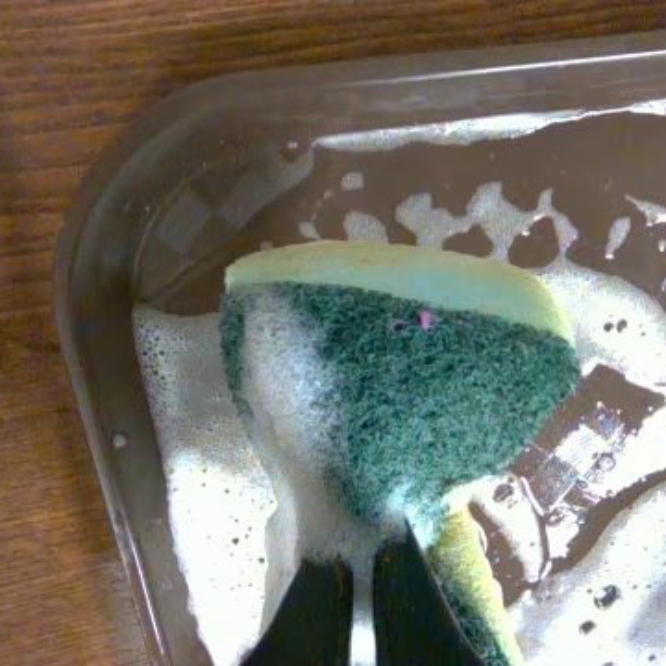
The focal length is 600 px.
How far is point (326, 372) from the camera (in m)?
0.081
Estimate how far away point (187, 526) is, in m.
0.158
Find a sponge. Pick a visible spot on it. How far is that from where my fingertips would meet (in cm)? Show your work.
Where the fingertips would meet: at (363, 548), depth ~ 9.5 cm
Sponge: at (398, 343), depth ~ 8.0 cm
Ahead = object depth - fingertip depth = 8.0 - 9.5 = -1.5 cm
Right of the fingertips ~ 0.5 cm
Down from the fingertips ~ -3.3 cm
Distance = sqrt(ahead**2 + right**2 + down**2) = sqrt((-1.5)**2 + 0.5**2 + (-3.3)**2) = 3.7 cm
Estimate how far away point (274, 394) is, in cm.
8.3
